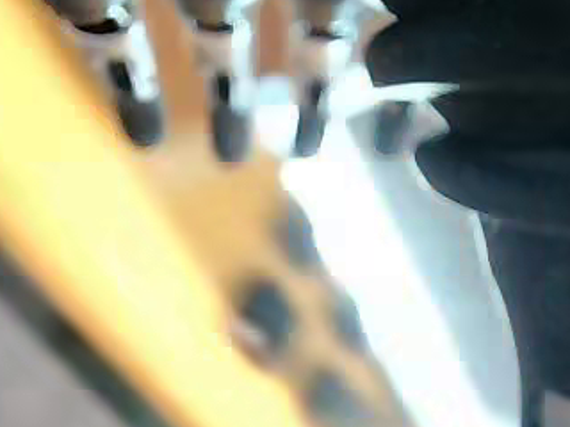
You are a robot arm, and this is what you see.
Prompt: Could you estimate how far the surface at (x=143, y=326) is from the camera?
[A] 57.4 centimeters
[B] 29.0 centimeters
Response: A

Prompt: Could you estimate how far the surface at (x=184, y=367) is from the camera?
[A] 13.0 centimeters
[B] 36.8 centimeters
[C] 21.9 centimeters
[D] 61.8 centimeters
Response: D

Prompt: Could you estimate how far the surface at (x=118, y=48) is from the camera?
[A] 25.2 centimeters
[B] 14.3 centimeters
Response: B

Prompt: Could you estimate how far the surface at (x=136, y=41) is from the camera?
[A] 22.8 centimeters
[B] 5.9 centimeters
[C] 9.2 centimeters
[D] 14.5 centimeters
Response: D

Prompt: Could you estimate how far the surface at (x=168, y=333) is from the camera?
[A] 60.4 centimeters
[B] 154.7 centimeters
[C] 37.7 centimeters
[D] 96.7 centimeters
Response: A

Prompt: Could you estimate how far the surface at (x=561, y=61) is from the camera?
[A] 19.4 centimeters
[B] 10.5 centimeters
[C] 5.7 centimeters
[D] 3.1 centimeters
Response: C

